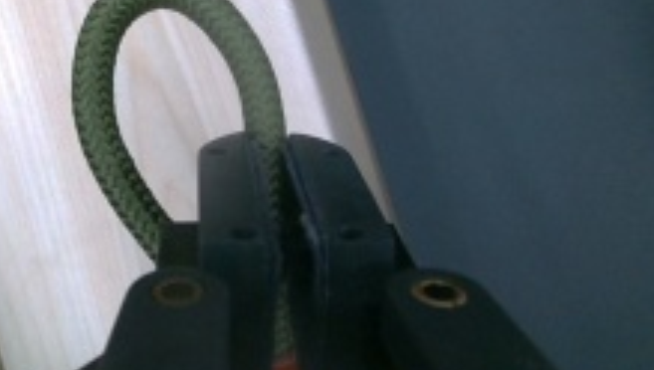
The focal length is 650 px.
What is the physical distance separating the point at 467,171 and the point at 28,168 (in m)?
0.134

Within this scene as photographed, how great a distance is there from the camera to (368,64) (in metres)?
0.196

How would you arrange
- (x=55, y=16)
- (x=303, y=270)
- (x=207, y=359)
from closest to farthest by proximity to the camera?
(x=207, y=359)
(x=303, y=270)
(x=55, y=16)

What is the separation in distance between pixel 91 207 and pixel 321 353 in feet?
0.442

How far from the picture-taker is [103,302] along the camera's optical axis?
196 mm

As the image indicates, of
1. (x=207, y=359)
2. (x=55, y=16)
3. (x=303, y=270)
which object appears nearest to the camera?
(x=207, y=359)

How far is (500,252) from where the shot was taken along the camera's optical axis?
0.198 metres

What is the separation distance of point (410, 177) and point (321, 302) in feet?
0.393

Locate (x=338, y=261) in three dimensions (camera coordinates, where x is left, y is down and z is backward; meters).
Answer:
(-0.001, 0.009, -0.079)

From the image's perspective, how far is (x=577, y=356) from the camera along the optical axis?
20.0cm

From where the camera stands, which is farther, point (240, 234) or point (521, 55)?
point (521, 55)

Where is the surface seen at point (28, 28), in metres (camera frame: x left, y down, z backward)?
(0.095, -0.050, -0.192)

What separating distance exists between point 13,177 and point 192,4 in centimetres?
12.6

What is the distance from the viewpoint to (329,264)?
7.9 centimetres

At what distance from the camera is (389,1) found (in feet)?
0.641

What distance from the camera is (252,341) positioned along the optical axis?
0.079 metres

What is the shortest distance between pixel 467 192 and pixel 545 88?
0.037 meters

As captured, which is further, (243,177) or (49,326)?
(49,326)

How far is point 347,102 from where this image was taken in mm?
196

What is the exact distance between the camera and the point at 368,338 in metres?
0.082

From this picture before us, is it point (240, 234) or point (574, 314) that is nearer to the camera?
point (240, 234)

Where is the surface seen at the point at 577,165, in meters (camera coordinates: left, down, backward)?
(-0.069, -0.006, -0.198)

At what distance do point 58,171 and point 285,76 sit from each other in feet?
0.254
